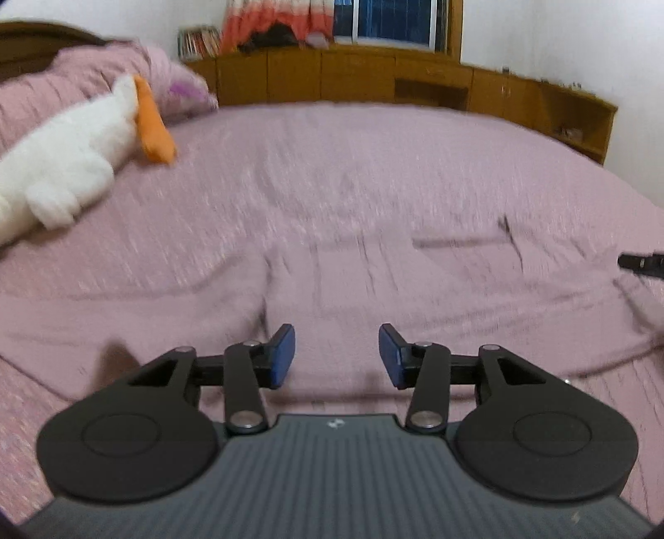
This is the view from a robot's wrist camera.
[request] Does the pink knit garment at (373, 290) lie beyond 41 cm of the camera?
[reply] No.
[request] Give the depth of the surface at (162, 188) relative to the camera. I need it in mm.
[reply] 459 mm.
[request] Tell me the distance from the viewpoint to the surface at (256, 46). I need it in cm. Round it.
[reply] 179 cm.
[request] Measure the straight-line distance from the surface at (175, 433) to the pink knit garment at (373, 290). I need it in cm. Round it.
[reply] 21 cm.
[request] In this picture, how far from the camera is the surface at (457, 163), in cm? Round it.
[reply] 57 cm.
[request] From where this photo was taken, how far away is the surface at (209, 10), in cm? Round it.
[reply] 180 cm.
